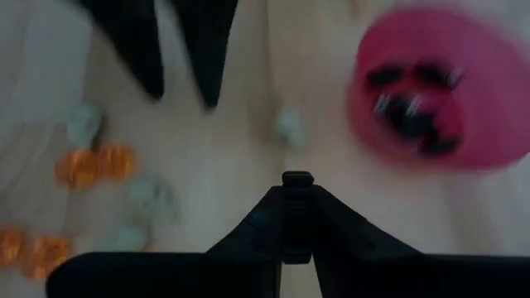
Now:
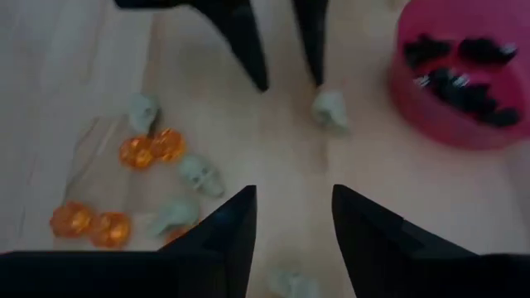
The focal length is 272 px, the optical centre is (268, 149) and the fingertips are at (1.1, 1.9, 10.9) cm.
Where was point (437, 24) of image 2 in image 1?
[395, 49]
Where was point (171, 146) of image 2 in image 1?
[119, 163]
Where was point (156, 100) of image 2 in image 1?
[101, 108]
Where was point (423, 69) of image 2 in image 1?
[378, 94]
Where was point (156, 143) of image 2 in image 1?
[103, 160]
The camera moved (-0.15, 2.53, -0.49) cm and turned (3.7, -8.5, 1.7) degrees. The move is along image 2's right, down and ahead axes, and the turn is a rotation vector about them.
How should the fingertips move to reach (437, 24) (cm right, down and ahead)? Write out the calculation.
Match in image 1: (395, 49)
Lens distortion: small
Corrected for the turn = (395, 49) rotated by (-3.7, 8.5, -1.7) degrees = (441, 56)
Shift in y = 56 − 24 = 32 px
Pixels from centre = 56 − 149 = -93 px
Depth = (focal length × move down − pixels from centre × move ahead) ÷ shift = (272 × 2.53 − (-93) × (-0.49)) ÷ 32 = (688.16 − 45.57) ÷ 32 = 642.59 ÷ 32 = 20.1 cm
Right of the camera ≈ 12.7 cm
Down from the camera ≈ -9.4 cm
From the fingertips = (right, down, depth) − fingertips = (12.7, -9.4, 20.1) − (1.1, 1.9, 10.9) = (11.6, -11.3, 9.2) cm
Between the fingers? no
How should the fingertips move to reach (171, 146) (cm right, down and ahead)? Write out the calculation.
Match in image 1: (119, 163)
Lens distortion: small
Corrected for the turn = (119, 163) rotated by (-3.7, 8.5, -1.7) degrees = (168, 183)
Shift in y = 183 − 146 = 37 px
Pixels from centre = 183 − 149 = 34 px
Depth = (focal length × move down − pixels from centre × move ahead) ÷ shift = (272 × 2.53 − 34 × (-0.49)) ÷ 37 = (688.16 − (-16.66)) ÷ 37 = 704.82 ÷ 37 = 19.0 cm
Right of the camera = (x − centre x) × depth ÷ focal length = (171 − 268) × 19.0 ÷ 272 = -6.8 cm
Down from the camera = (y − centre y) × depth ÷ focal length = (146 − 149) × 19.0 ÷ 272 = -0.2 cm
From the fingertips = (right, down, depth) − fingertips = (-6.8, -0.2, 19.0) − (1.1, 1.9, 10.9) = (-7.9, -2.1, 8.1) cm
Between the fingers? no
